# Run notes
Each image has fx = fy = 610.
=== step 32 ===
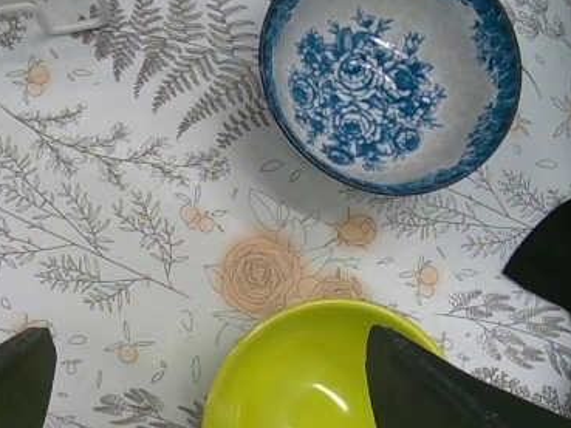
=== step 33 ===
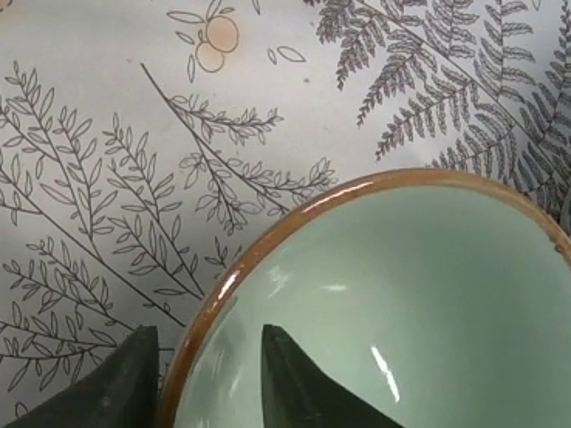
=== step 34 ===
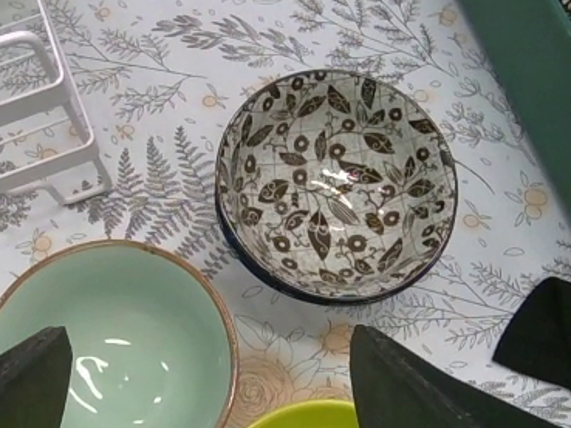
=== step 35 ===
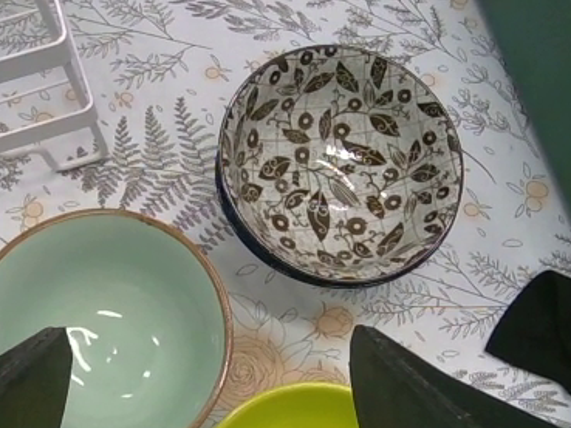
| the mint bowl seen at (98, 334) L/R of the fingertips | Left |
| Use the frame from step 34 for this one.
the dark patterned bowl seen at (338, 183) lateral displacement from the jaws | 6.9 centimetres right |
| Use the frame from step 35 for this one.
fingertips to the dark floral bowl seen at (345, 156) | 21.0 centimetres |
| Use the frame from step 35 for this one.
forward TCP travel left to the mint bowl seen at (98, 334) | 8.5 centimetres |
